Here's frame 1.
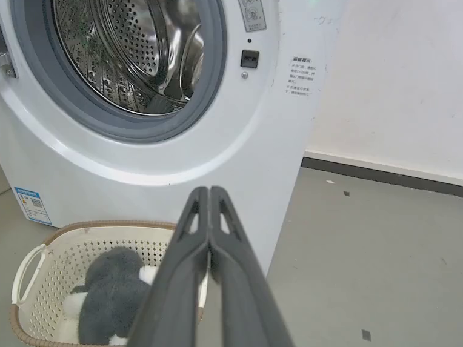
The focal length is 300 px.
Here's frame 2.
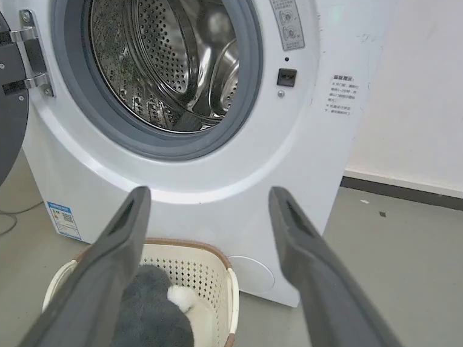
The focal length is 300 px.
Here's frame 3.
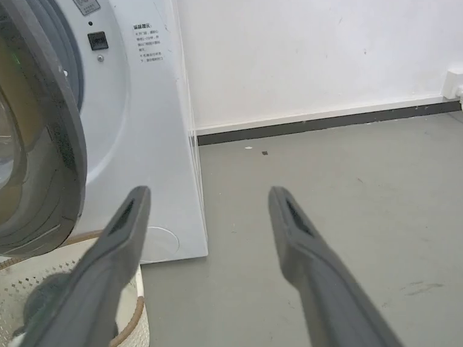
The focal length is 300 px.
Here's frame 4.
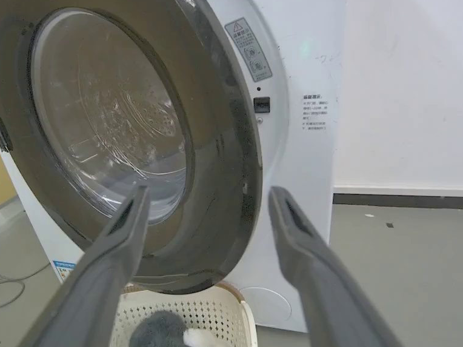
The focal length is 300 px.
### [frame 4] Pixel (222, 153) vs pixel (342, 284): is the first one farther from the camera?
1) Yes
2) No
1

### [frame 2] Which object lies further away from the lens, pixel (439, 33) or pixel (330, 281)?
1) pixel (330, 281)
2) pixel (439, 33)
2

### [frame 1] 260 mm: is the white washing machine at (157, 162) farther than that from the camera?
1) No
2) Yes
2

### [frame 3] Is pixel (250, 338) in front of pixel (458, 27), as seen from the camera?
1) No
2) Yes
2

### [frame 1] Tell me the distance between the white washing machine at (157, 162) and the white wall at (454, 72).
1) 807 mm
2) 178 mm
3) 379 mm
1

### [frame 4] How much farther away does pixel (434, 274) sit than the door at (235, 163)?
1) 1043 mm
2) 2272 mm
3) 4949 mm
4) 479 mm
4

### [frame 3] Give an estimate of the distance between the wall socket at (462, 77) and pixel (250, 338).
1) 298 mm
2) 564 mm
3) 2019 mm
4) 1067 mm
4

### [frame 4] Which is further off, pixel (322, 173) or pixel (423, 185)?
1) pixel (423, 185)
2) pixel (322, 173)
1

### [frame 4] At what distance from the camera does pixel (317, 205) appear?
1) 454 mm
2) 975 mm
1

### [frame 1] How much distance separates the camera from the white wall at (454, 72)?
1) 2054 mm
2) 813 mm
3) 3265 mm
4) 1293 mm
2

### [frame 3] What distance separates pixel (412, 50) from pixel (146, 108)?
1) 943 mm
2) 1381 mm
1

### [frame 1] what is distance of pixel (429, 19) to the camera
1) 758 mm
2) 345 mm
1

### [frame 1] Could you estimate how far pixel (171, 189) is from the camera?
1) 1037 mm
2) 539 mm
2

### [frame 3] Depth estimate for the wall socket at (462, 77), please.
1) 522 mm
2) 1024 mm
2

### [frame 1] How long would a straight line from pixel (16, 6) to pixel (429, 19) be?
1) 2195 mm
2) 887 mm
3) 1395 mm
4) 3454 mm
2

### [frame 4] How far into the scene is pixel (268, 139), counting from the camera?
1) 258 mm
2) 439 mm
2

